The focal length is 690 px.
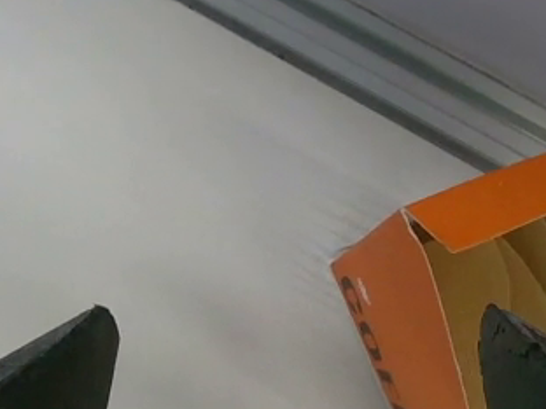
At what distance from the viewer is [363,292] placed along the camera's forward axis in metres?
0.26

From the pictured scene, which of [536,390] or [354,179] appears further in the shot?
[354,179]

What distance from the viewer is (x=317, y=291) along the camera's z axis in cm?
30.5

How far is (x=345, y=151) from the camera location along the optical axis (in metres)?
0.31

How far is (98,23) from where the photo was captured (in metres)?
0.34

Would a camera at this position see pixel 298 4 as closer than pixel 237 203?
No

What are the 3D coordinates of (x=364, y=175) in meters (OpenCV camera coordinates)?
(0.042, -0.013, 0.312)

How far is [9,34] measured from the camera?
0.34 m

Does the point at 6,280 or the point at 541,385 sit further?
the point at 6,280

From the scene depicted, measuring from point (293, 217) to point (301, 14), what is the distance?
110 millimetres

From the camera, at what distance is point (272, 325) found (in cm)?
30.4

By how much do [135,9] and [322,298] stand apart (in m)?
0.16

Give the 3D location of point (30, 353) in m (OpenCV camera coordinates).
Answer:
(-0.040, 0.025, 0.115)

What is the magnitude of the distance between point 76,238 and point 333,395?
0.14 m

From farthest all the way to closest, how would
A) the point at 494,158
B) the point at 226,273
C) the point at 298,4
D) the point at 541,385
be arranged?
the point at 298,4 → the point at 494,158 → the point at 226,273 → the point at 541,385

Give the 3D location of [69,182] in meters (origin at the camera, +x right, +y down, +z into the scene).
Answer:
(-0.094, -0.010, 0.323)

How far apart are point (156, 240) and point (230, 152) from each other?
0.171 feet

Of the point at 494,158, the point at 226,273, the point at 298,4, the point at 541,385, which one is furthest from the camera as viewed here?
the point at 298,4

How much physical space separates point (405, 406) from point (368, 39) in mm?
183

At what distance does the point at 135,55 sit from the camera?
0.33m

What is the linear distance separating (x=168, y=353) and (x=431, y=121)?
0.546ft

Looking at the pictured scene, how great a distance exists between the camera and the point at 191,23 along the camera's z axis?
1.090 feet

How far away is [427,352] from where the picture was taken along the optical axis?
0.20 m
